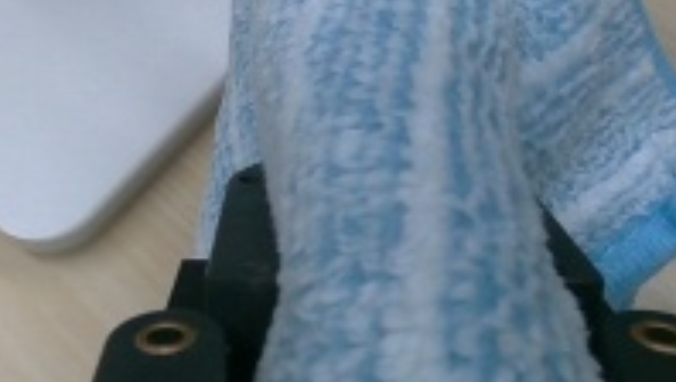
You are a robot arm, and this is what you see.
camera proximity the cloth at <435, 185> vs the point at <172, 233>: the cloth at <435, 185>
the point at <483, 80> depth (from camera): 90 mm
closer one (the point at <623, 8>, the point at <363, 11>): the point at <363, 11>
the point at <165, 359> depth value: 71 mm
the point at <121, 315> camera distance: 176 mm
